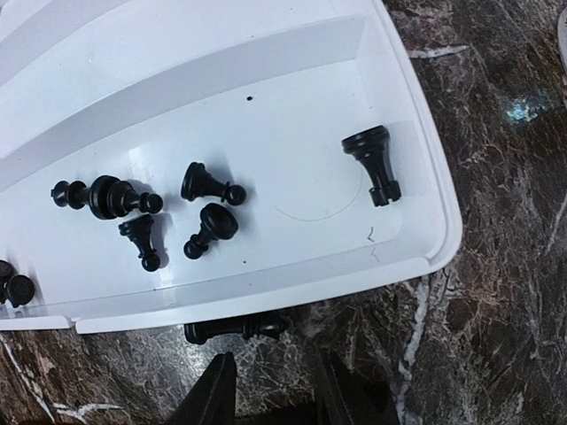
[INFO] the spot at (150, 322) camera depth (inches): 3
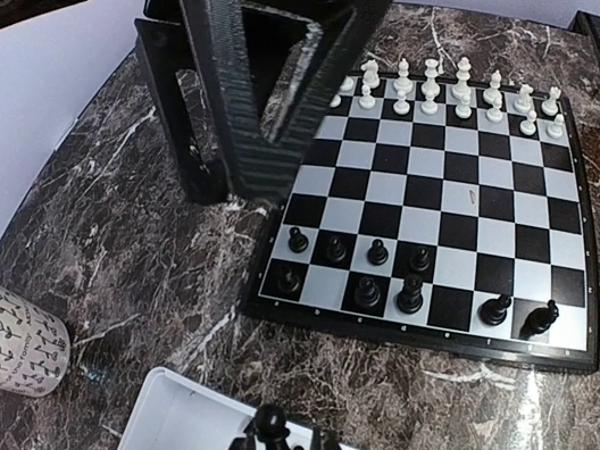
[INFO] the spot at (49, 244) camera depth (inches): 15
